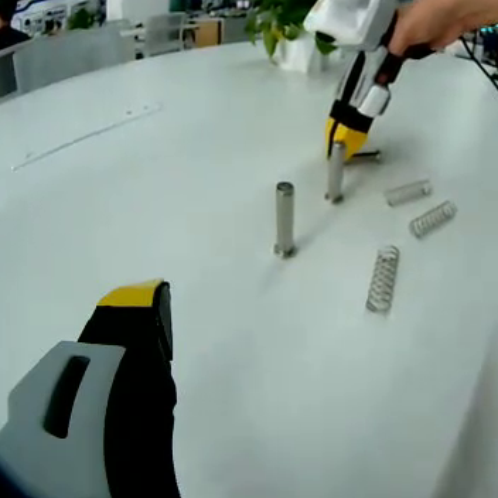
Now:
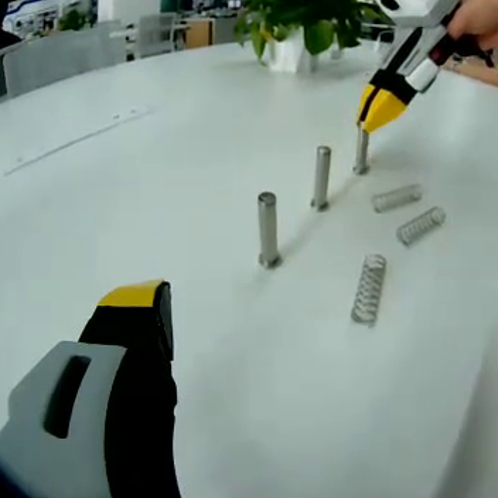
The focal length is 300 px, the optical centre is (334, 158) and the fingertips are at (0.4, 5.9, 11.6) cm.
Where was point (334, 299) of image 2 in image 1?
[348, 289]
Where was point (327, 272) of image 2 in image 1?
[340, 264]
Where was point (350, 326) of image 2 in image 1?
[364, 315]
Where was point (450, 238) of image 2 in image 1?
[460, 232]
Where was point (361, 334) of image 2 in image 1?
[374, 324]
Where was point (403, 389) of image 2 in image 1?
[416, 379]
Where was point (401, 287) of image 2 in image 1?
[413, 279]
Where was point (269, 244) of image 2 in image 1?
[285, 234]
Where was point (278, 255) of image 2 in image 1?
[293, 245]
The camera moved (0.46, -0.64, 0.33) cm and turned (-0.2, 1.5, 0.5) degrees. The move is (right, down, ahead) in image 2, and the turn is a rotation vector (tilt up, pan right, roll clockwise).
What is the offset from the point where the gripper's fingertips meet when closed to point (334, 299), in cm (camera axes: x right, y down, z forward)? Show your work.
Match in image 1: (348, 289)
Lens distortion: too large to triangulate
Depth: about 18.3 cm
Right of the camera: about 0.0 cm
Down from the camera: about 9.3 cm
From the fingertips = (right, down, depth) - fingertips = (0.0, 9.3, 18.3) - (0.4, 5.9, 11.6) = (-0.4, 3.4, 6.7) cm
Would closing now pinch that exact spot? no
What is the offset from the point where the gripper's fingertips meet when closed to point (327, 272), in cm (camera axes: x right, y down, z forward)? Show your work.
Match in image 1: (340, 264)
Lens distortion: too large to triangulate
Depth: about 20.3 cm
Right of the camera: about -0.5 cm
Down from the camera: about 8.1 cm
From the fingertips = (right, down, depth) - fingertips = (-0.5, 8.1, 20.3) - (0.4, 5.9, 11.6) = (-0.9, 2.2, 8.7) cm
Would closing now pinch that exact spot? no
